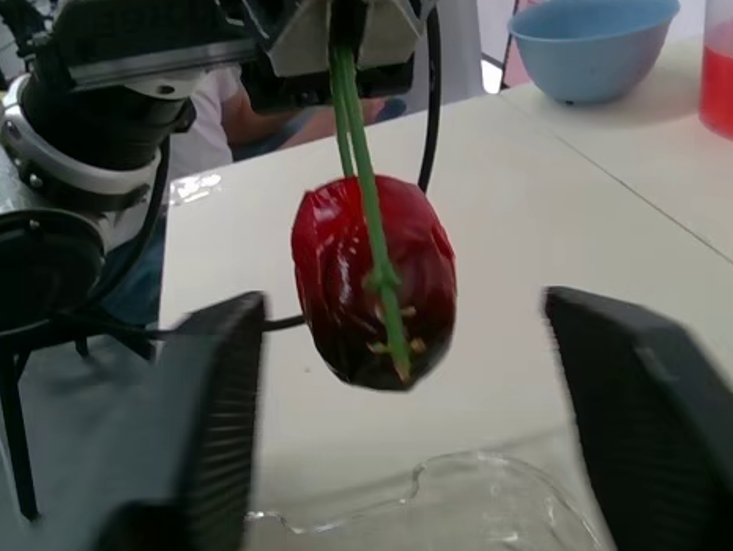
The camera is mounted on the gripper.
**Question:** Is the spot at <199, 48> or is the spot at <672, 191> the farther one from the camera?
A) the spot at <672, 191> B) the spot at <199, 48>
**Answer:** A

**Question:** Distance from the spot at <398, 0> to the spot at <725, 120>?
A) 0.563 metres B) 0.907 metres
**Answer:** A

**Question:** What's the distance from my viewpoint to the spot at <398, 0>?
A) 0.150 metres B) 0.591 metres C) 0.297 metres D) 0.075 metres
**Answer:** D

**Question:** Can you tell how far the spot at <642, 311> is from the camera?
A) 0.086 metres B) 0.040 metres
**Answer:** A

